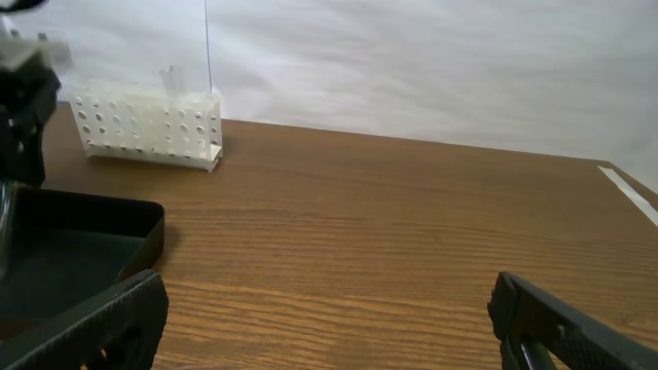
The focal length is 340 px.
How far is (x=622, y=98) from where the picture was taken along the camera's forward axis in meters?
0.591

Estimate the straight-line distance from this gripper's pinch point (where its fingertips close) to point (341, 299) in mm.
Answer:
223

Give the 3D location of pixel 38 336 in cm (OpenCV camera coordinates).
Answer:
(-5.4, 2.8, 6.3)

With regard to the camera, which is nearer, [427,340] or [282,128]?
[427,340]

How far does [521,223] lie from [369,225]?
21.3 cm

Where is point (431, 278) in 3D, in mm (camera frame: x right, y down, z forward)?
(107, 92, 345)

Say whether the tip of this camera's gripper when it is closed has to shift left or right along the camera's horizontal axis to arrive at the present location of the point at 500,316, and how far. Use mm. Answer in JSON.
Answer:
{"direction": "right", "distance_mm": 48}

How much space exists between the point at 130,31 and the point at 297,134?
320 mm

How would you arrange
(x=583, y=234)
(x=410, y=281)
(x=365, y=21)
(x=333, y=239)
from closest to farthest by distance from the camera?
(x=410, y=281) → (x=333, y=239) → (x=583, y=234) → (x=365, y=21)

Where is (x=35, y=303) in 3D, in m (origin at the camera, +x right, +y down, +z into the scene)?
(-0.236, 0.093, 0.270)

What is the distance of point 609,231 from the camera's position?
1.483 ft

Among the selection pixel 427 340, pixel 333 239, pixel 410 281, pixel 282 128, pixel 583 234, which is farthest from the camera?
pixel 282 128

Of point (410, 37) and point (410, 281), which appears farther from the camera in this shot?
point (410, 37)

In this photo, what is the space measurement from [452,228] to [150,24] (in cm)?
55.8

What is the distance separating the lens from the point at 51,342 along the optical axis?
0.063 meters

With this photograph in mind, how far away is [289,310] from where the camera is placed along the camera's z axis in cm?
29.2

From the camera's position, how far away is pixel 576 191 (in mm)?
542

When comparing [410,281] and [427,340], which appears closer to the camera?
[427,340]

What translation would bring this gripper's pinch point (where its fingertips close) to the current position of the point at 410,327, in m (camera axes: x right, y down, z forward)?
(0.072, 0.091, 0.193)

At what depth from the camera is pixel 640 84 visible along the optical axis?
577 millimetres

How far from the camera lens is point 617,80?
57.4 centimetres

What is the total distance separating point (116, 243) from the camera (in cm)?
33.4

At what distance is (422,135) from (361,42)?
0.676 feet

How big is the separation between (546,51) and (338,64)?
0.343 metres

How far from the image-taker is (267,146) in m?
0.554

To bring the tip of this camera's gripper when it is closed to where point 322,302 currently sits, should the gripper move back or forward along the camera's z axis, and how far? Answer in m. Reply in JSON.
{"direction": "forward", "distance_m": 0.204}

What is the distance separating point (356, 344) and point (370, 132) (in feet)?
1.441
